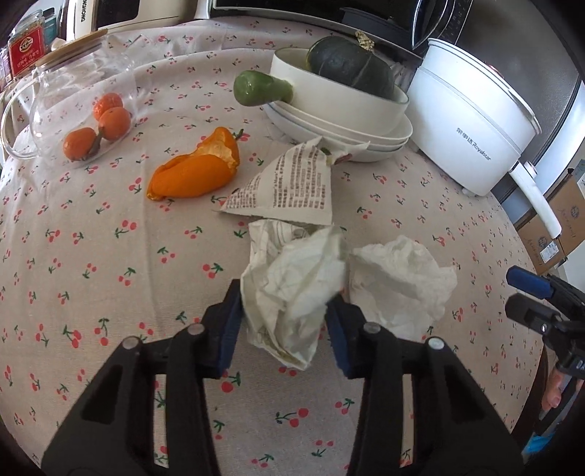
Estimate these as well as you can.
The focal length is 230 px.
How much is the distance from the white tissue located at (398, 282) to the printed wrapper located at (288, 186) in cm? approximately 8.5cm
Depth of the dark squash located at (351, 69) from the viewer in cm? approximately 15.9cm
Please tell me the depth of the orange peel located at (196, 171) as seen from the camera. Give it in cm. approximately 14.4cm
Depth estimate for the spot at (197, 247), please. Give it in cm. approximately 13.5cm
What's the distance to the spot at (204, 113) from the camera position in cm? approximately 21.9cm
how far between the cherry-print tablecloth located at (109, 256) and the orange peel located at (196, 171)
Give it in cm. approximately 8.5cm
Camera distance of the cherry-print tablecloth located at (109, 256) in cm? approximately 11.6cm
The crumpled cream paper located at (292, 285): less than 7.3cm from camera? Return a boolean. false
